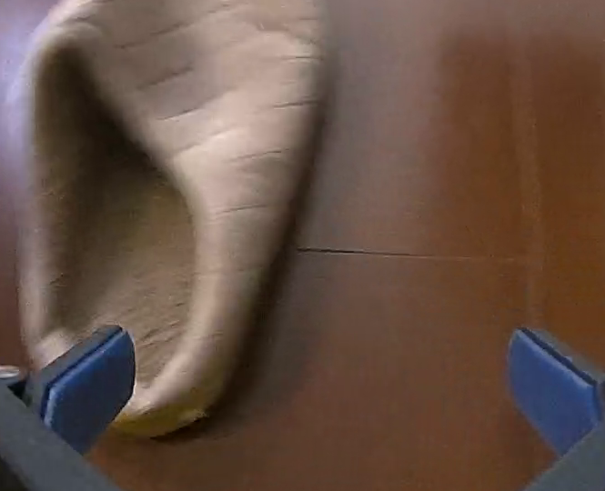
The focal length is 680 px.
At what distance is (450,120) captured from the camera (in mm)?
312

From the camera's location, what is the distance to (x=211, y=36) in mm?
301

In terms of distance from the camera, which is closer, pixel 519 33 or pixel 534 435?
pixel 534 435

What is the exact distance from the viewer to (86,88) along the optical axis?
0.905 ft

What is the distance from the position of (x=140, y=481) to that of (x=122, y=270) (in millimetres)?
90

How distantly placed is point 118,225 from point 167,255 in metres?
0.025

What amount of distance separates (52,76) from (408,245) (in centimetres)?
16.5

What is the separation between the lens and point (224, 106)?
0.966 ft

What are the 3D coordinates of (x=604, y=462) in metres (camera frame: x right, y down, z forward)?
(0.034, 0.025, 0.070)

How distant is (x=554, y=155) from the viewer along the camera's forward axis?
0.972 feet

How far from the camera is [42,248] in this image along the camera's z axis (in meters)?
0.268

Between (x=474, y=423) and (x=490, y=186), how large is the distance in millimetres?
106

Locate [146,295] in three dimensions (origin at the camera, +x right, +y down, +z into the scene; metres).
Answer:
(-0.066, 0.022, 0.284)

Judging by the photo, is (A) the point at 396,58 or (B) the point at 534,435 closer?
(B) the point at 534,435

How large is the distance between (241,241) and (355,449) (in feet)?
0.303

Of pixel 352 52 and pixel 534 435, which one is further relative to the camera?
pixel 352 52

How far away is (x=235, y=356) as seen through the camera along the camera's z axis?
0.867 ft

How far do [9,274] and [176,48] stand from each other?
132 mm

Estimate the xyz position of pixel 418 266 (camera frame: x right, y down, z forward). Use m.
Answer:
(0.048, 0.009, 0.280)

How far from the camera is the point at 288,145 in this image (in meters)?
0.294

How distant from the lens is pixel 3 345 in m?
0.287
